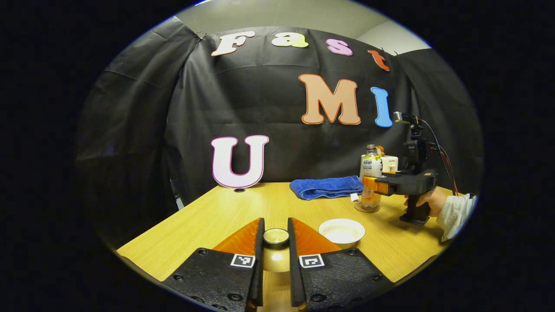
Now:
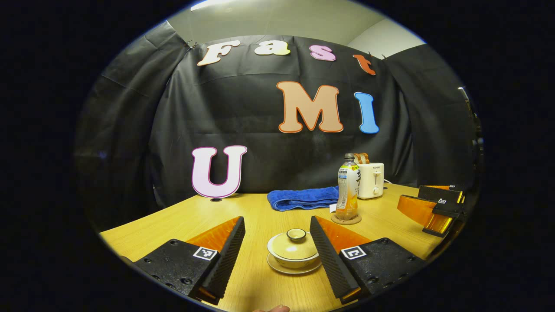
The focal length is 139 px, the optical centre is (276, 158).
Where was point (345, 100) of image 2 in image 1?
[363, 94]
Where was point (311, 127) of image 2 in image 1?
[332, 119]
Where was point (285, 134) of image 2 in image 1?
[307, 125]
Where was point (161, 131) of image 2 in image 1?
[178, 122]
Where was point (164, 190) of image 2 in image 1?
[182, 182]
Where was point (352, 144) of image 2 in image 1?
[367, 136]
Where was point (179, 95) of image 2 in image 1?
[194, 85]
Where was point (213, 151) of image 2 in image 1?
[234, 140]
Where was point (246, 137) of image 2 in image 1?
[268, 127]
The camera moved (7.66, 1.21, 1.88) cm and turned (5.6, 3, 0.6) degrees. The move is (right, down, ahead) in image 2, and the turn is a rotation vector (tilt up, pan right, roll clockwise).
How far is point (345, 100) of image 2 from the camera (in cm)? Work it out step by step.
Same point in image 1: (363, 94)
Lens distortion: too large to triangulate
Estimated depth ≈ 73.0 cm
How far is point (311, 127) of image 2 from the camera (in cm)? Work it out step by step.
Same point in image 1: (332, 119)
Lens distortion: too large to triangulate
Estimated depth ≈ 70.4 cm
